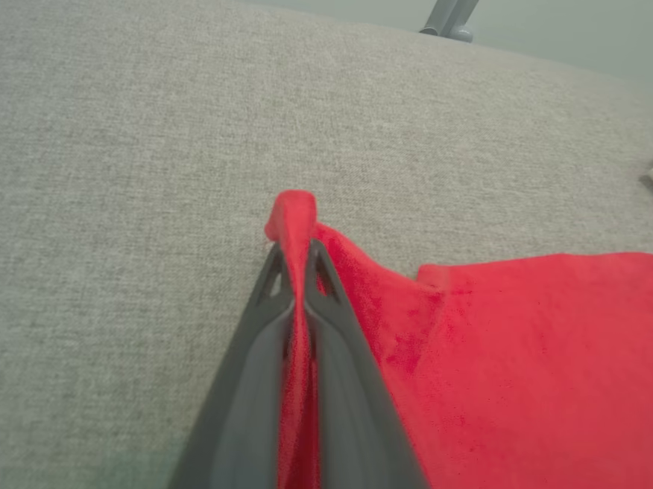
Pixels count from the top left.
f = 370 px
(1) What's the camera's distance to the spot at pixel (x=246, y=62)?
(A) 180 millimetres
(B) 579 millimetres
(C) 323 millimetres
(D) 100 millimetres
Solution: (A)
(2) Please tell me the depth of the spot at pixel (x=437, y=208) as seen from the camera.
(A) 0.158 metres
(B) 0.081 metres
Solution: (A)
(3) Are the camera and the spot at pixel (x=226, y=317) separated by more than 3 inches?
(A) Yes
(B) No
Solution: (A)
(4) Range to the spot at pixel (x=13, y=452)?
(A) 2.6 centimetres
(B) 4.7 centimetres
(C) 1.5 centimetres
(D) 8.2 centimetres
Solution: (D)
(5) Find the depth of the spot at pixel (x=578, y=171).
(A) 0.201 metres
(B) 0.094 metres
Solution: (A)
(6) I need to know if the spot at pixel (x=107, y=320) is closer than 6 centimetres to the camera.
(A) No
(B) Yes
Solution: (A)
